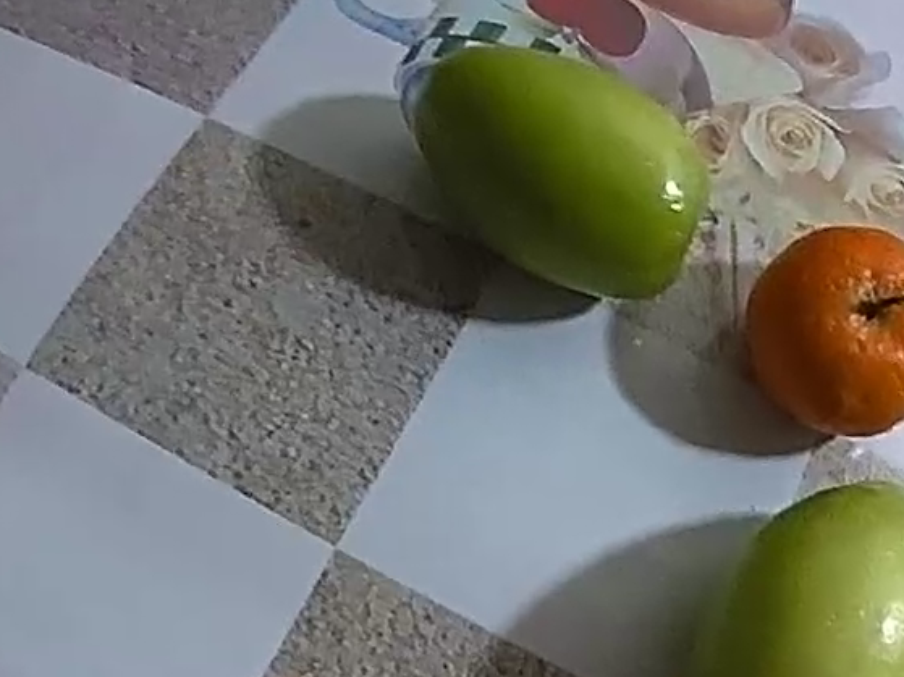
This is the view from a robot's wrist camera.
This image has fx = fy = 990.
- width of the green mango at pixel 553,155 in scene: 3.6 centimeters
